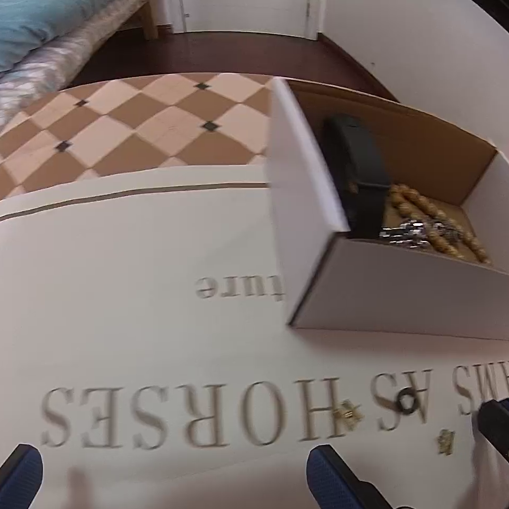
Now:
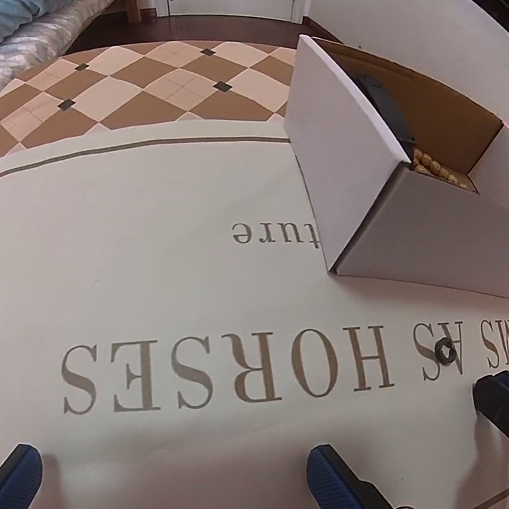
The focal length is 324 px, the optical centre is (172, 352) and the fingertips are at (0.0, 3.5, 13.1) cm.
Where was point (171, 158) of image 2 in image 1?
[151, 208]
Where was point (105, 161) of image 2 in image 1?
[91, 210]
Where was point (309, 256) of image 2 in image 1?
[269, 309]
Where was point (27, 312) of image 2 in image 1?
[17, 354]
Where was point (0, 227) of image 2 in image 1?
out of view
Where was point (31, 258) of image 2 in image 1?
[22, 305]
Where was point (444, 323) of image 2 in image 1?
[409, 372]
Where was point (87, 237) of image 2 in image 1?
[70, 288]
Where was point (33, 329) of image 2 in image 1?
[21, 369]
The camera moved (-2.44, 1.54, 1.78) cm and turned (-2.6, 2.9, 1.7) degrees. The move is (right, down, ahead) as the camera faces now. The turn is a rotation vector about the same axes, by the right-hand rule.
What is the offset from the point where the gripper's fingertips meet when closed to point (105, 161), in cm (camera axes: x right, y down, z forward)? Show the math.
Same point in image 1: (91, 210)
Lens distortion: significant, but it mostly cancels in the depth
Corrected for the turn = (91, 210) rotated by (2.6, -2.9, -1.7) degrees = (67, 193)
Parallax in x = 67 - 105 = -38 px
Pixels from centre = 67 - 172 = -105 px
Depth = (focal length * move right - pixels from centre * move ahead) / parallax = (324 * (-2.44) - (-105) * 1.78) / (-38) = (-790.56 - (-186.9)) / (-38) = -603.66 / (-38) = 15.9 cm
Right of the camera: about -3.9 cm
Down from the camera: about -10.9 cm
Offset = (right, down, depth) - fingertips = (-3.9, -10.9, 15.9) - (0.0, 3.5, 13.1) = (-3.9, -14.4, 2.8) cm
Between the fingers? no
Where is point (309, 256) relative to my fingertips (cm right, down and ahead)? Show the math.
Same point in image 1: (269, 309)
Lens distortion: too large to triangulate
Estimated depth: about 13.7 cm
Right of the camera: about 6.4 cm
Down from the camera: about -4.5 cm
Offset = (right, down, depth) - fingertips = (6.4, -4.5, 13.7) - (0.0, 3.5, 13.1) = (6.4, -8.0, 0.6) cm
Between the fingers? no
